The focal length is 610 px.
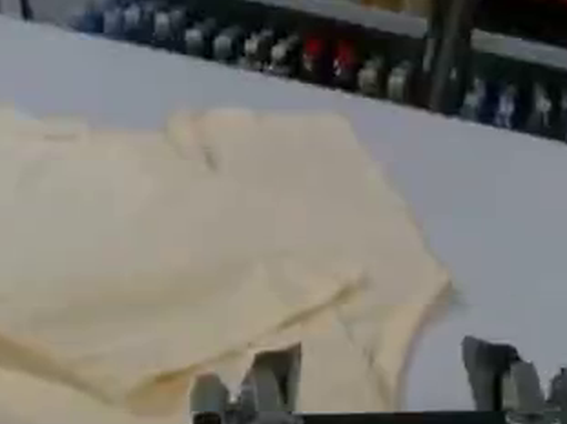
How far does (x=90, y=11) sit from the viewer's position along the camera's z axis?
5.273 feet

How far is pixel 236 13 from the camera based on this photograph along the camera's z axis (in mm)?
1653

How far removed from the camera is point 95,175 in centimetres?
46.5

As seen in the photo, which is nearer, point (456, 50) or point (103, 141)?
point (103, 141)

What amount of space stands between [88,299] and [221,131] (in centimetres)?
23.8

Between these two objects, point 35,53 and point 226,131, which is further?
point 35,53

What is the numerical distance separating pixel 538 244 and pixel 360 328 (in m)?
0.185

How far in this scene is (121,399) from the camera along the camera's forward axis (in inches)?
11.58

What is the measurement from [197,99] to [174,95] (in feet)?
0.074

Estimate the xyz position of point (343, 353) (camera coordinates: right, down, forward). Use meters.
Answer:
(0.033, 0.078, 0.327)

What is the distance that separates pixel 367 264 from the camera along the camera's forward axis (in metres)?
0.402

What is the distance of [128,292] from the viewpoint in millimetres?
358

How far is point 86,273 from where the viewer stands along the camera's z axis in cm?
37.0

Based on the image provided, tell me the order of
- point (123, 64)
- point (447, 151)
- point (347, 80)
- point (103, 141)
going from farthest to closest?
1. point (347, 80)
2. point (123, 64)
3. point (447, 151)
4. point (103, 141)

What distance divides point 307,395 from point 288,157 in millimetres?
262

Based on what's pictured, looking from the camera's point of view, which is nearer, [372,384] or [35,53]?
[372,384]

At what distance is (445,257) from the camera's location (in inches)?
16.44

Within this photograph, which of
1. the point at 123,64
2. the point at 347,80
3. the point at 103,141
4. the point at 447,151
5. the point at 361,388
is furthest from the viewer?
the point at 347,80

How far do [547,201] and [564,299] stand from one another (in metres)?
0.144

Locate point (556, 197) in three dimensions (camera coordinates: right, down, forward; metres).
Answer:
(0.247, -0.014, 0.518)

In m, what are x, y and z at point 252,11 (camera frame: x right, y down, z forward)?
(-0.076, -0.528, 1.643)

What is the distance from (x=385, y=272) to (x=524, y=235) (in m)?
0.136

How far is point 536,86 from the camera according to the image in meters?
1.443
